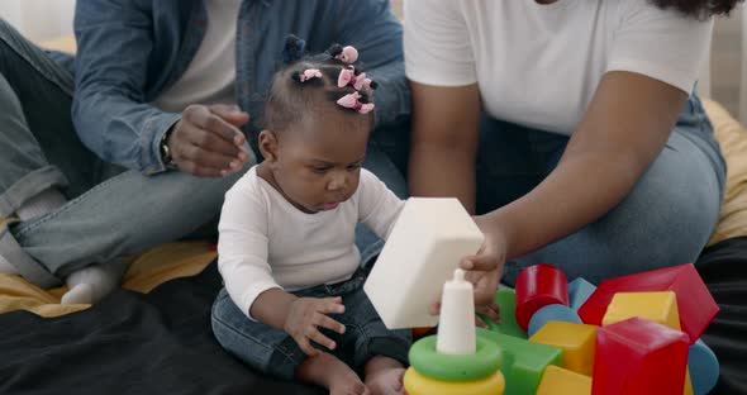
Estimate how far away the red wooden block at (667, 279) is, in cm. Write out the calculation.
Edge pixels: (596, 288), (719, 310)
Real size ≈ 13.6 cm
Apparent size = √((719 - 596)² + (310 - 288)²) = 125 px
Focal length ≈ 870 px
Depth = focal length · real size / apparent size = 870 · 13.6 / 125 = 94.7 cm
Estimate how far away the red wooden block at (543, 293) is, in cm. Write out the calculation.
Edge pixels: (526, 267), (526, 332)
Real size ≈ 7.9 cm
Apparent size = 332 - 267 = 65 px
Depth = focal length · real size / apparent size = 870 · 7.9 / 65 = 105.7 cm
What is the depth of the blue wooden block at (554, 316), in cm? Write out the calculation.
Edge pixels: (527, 331), (579, 317)
Real size ≈ 6.2 cm
Apparent size = √((579 - 527)² + (331 - 317)²) = 54 px
Depth = focal length · real size / apparent size = 870 · 6.2 / 54 = 99.9 cm
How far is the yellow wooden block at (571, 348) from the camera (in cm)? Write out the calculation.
Edge pixels: (529, 340), (596, 340)
Real size ≈ 6.7 cm
Apparent size = 596 - 529 = 67 px
Depth = focal length · real size / apparent size = 870 · 6.7 / 67 = 87.0 cm
